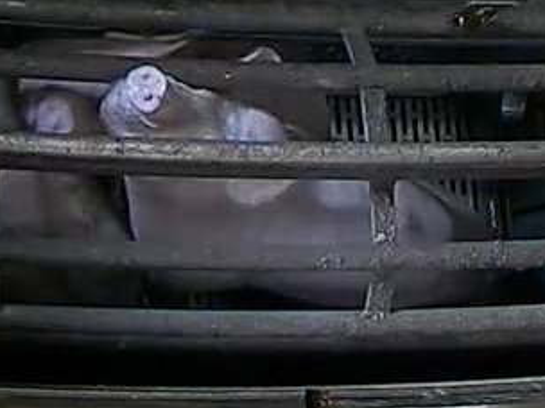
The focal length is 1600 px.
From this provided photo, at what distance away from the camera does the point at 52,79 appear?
1318 millimetres

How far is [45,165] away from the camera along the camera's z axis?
1.23 meters

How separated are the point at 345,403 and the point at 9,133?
35 cm

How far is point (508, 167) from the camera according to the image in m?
1.33

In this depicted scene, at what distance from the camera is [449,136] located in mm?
1577

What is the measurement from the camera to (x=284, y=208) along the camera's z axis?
1.42 meters

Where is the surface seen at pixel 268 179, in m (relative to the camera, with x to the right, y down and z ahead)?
(0.00, -0.02, 1.31)

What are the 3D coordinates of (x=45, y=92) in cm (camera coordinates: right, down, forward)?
(-19, -10, 139)

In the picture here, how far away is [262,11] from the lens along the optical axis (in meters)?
1.40

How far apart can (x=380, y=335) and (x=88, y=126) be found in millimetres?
302

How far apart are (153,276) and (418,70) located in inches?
11.5

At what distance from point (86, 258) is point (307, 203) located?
0.25 metres

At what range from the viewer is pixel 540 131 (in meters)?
1.59

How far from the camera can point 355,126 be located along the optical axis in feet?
5.15

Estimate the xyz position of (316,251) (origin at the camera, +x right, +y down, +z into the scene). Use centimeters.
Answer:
(4, 4, 131)

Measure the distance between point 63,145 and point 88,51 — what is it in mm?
255

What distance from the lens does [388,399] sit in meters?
1.34

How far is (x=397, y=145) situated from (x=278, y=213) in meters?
0.16
